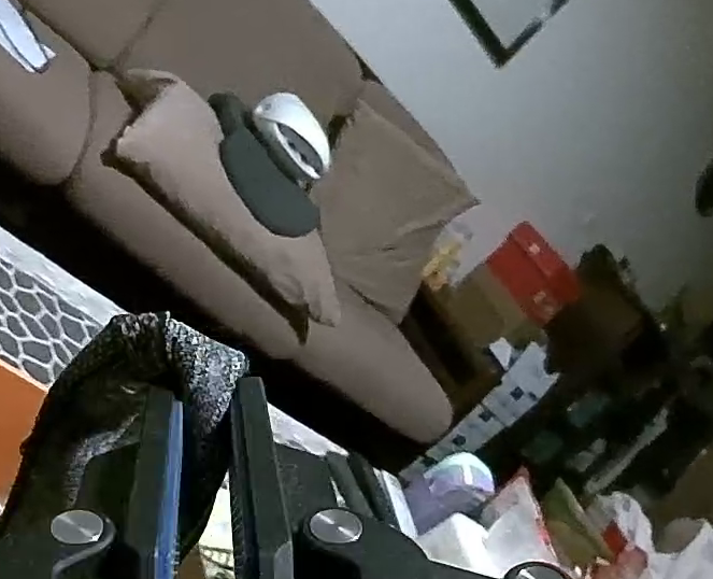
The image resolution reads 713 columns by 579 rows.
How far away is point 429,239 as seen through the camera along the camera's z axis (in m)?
2.088

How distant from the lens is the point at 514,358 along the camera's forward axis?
2.384 metres

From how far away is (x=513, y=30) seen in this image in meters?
2.197

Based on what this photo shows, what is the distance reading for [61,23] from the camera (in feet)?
4.417

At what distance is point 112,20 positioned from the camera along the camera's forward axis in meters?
1.413

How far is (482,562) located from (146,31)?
135.7 cm

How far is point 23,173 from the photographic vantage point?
97.8 cm

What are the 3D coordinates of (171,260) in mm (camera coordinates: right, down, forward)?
(-328, -50, 1150)

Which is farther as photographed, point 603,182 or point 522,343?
point 603,182

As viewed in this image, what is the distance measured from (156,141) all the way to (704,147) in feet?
9.571

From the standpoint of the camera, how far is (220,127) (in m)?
1.249

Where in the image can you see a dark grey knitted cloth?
[142, 383]

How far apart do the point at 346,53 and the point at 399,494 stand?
1.292m

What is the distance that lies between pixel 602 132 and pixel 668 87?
443 millimetres

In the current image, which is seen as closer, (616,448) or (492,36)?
(492,36)

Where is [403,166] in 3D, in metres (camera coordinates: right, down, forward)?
(0.145, -0.358, 1.945)

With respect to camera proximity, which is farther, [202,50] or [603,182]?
[603,182]

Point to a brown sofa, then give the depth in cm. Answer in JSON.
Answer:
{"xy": [166, 39], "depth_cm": 149.9}

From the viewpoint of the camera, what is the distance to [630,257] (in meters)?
3.166
